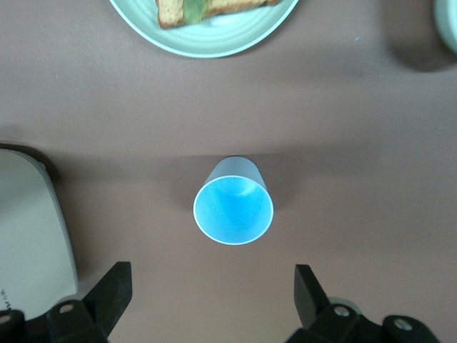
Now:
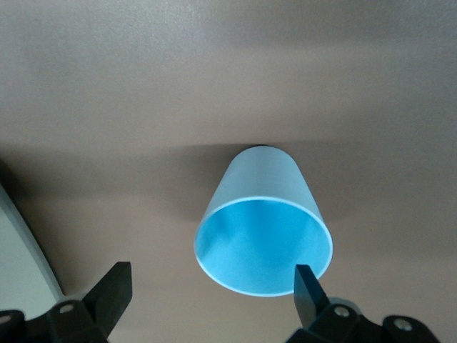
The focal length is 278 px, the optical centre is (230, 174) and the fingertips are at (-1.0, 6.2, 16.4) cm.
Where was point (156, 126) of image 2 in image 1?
[167, 142]
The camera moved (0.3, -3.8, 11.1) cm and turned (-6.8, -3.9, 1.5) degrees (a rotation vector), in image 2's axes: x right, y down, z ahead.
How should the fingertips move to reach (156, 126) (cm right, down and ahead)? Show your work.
In image 1: (167, 142)
Lens distortion: small
Without the rotation = (167, 142) rotated by (6.8, 3.9, -1.5) degrees = (184, 110)
Shift in x = 184 - 156 = 28 px
Pixels from centre = 184 - 230 = -46 px
Depth = (focal length * move right - pixels from centre * move ahead) / shift = (278 * 0.3 - (-46) * 11.1) / 28 = (83.4 - (-510.6)) / 28 = 594 / 28 = 21.2 cm
Right of the camera = (x - centre x) * depth / focal length = (156 - 230) * 21.2 / 278 = -5.6 cm
Down from the camera = (y - centre y) * depth / focal length = (126 - 174) * 21.2 / 278 = -3.7 cm
Offset = (right, down, depth) - fingertips = (-5.6, -3.7, 21.2) - (-1.0, 6.2, 16.4) = (-4.6, -9.9, 4.8) cm
Between the fingers? no
